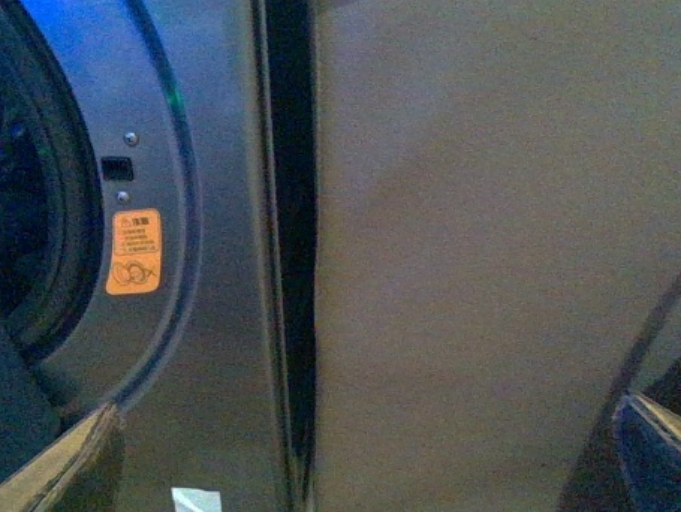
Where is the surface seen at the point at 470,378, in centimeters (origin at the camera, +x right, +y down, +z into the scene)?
(8.9, 8.4, 41.1)

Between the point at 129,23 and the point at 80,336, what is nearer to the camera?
the point at 129,23

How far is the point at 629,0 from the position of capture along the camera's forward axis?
292 mm

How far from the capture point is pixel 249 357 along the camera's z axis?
0.387 m

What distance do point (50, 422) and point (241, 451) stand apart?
0.461 ft

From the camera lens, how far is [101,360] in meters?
0.400

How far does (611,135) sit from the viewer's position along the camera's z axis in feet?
1.057

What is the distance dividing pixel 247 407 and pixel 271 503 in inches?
4.18

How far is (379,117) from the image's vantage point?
1.076 ft

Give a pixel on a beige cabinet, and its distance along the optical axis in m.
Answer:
(500, 210), 0.346 m

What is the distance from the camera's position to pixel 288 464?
1.471ft

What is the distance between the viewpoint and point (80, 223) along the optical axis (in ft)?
1.201

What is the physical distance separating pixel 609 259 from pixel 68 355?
0.355 m

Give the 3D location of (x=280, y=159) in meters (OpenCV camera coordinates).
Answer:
(-0.036, -0.057, 0.353)

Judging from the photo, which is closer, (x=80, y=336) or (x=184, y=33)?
(x=184, y=33)

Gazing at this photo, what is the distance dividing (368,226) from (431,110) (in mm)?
79

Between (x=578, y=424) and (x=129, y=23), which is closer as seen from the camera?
(x=129, y=23)

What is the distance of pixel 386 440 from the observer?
0.466 meters
